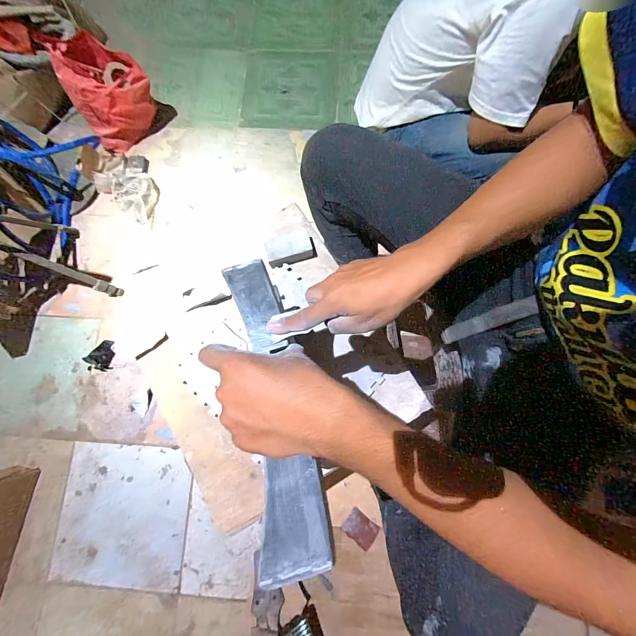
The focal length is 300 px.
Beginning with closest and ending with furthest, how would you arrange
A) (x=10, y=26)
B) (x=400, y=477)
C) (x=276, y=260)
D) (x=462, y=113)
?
1. (x=400, y=477)
2. (x=276, y=260)
3. (x=462, y=113)
4. (x=10, y=26)

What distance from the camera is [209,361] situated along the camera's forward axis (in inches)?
10.40

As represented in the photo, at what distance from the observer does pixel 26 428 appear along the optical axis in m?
0.942

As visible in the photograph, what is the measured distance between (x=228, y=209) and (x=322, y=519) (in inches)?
43.27

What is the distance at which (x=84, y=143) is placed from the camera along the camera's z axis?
1009 millimetres

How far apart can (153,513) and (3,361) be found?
27.96 inches

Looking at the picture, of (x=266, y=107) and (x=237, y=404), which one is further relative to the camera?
(x=266, y=107)

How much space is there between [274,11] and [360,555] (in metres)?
2.158

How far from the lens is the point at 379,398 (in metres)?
0.561

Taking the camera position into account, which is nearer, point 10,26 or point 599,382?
point 599,382

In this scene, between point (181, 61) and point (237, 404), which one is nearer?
point (237, 404)

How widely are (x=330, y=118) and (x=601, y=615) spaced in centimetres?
143.0

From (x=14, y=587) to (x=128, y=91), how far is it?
1562 millimetres

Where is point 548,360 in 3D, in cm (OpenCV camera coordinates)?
(27.2, 5.0, 35.1)

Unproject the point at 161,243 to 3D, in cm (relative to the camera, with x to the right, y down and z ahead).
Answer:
(-57.2, -27.2, 108.0)

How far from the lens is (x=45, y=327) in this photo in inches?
40.10

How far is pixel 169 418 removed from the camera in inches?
22.29

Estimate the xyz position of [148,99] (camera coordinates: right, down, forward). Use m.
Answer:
(-0.591, -0.761, 1.030)

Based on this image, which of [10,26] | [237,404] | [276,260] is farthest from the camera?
[10,26]

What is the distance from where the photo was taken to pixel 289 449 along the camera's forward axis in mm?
232

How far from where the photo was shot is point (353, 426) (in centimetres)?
21.8

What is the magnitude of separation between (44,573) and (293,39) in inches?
82.72

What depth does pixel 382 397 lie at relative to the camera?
56.0 cm
